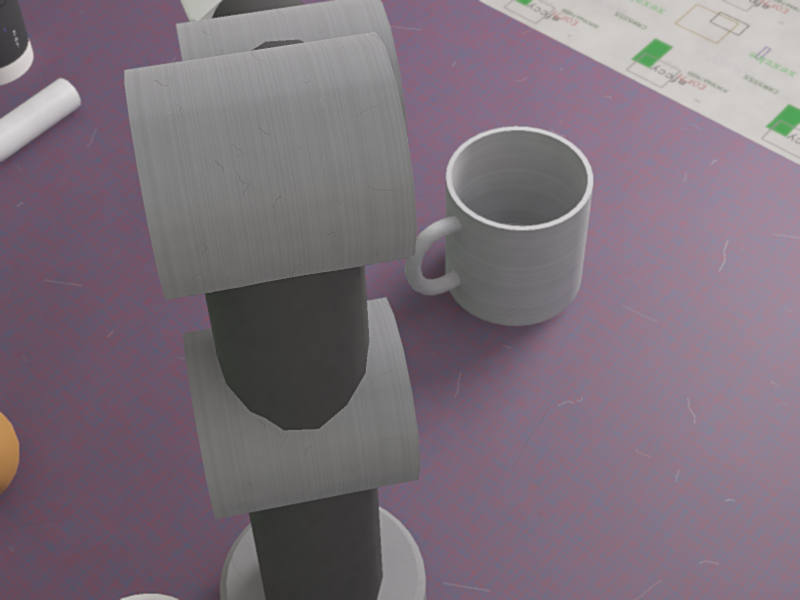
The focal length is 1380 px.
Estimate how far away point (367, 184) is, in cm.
46.9
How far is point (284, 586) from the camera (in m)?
0.686
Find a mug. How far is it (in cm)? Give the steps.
Pixel: (507, 256)
Endpoints: (475, 315), (552, 133)
Span in pixels = √((552 - 475)² + (315 - 133)²) = 198 px
True span ≈ 12.6 cm
Depth = focal length × true span / span in pixels = 1380 × 12.6 / 198 = 87.8 cm
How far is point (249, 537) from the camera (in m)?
0.753
